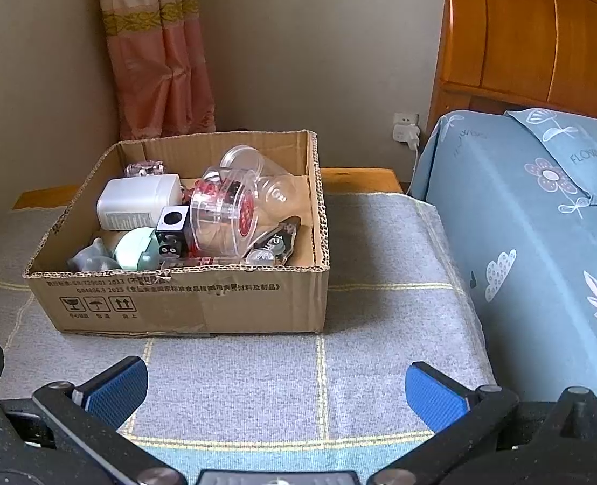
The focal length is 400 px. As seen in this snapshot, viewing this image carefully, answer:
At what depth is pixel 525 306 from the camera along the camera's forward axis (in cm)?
62.5

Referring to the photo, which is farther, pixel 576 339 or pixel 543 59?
pixel 543 59

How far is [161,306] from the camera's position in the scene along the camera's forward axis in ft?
0.989

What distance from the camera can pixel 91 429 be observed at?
2.58 inches

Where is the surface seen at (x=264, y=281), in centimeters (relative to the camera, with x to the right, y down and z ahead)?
(-2.5, 2.8, 28.8)

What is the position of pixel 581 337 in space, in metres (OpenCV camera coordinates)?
(0.420, 0.130, 0.471)

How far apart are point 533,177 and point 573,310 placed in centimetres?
39.4

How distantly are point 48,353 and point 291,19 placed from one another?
1.119 metres

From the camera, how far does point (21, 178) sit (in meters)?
0.577

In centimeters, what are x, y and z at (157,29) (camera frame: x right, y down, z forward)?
(-31.4, -49.4, 78.4)

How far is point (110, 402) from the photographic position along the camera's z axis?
0.097 metres

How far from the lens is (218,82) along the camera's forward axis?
120.0cm

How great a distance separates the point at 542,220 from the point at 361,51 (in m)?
0.780

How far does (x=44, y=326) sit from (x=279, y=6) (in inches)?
42.87

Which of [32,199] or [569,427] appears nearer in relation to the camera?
[569,427]

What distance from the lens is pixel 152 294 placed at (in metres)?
0.292

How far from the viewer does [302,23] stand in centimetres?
108.9

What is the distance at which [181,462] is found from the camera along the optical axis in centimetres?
24.5

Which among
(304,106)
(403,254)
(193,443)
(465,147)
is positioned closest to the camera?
(193,443)

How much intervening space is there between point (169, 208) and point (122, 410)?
0.903ft

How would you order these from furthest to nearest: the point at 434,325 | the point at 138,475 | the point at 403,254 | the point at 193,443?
1. the point at 403,254
2. the point at 434,325
3. the point at 193,443
4. the point at 138,475

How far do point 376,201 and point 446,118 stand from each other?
70.1 centimetres
